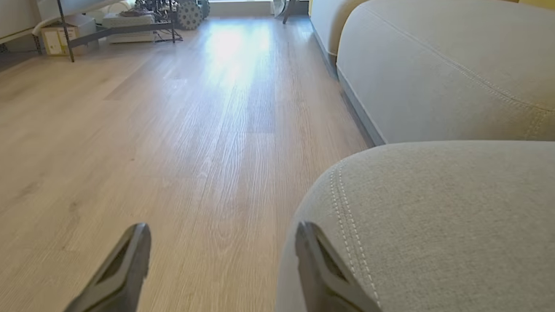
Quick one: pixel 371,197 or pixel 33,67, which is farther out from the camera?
Pixel 33,67
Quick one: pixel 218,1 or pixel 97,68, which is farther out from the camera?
Pixel 218,1
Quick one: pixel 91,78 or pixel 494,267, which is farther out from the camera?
Pixel 91,78
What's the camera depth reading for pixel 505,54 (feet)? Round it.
2 feet
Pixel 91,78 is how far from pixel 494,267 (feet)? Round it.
6 feet
